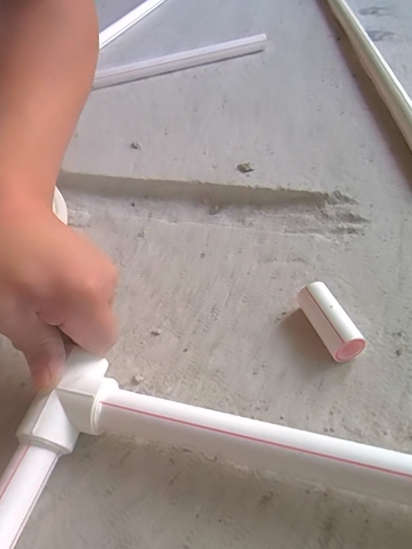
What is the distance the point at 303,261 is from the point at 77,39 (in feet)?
0.866

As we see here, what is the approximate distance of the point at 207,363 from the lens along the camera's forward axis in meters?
0.308

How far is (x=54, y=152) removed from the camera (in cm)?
30.3

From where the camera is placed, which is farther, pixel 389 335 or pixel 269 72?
pixel 269 72

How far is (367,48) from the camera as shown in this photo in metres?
0.632

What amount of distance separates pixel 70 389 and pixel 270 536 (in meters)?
0.146

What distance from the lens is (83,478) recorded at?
0.262m

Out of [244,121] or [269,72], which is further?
[269,72]

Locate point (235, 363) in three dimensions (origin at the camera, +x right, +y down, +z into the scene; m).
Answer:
(0.022, 0.066, 0.306)

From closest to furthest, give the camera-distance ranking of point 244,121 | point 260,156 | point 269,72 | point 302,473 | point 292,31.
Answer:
point 302,473 < point 260,156 < point 244,121 < point 269,72 < point 292,31

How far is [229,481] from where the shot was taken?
0.826ft

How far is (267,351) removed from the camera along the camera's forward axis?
1.017ft

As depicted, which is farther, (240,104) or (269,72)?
(269,72)

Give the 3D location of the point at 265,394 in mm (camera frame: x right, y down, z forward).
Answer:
(42, 84, 287)

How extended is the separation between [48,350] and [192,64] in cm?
62.4

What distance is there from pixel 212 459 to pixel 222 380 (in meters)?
0.056

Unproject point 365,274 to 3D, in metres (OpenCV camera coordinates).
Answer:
(0.136, 0.000, 0.353)

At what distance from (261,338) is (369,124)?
35.4 centimetres

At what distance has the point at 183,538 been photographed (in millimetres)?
233

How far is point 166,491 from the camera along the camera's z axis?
0.252 meters

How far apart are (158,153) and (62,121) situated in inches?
8.58

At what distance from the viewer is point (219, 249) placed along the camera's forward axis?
0.394 metres

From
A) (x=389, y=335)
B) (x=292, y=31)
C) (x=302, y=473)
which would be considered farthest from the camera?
(x=292, y=31)
